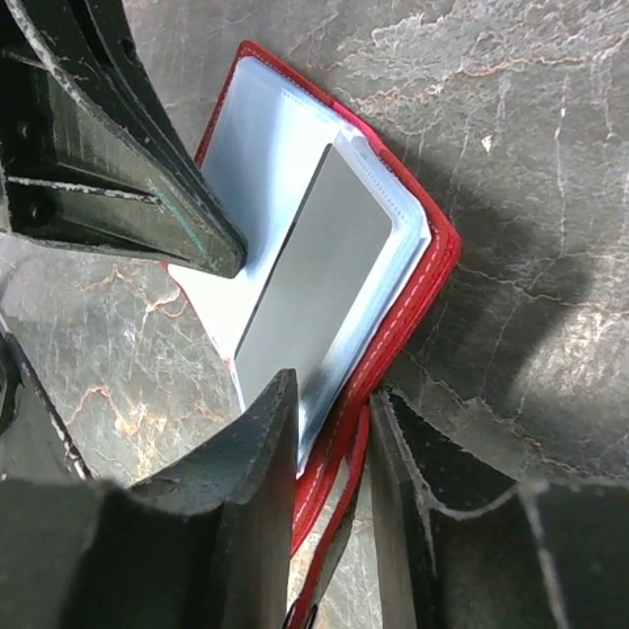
Which is it in the photo: is the pale grey credit card near (338, 235) up or down from the red wallet near (342, 439)?
=> Up
moving the gripper 2 centimeters forward: do the fingertips end up past the pale grey credit card near (338, 235)? Write 1 for yes and 0 for no.
=> 0
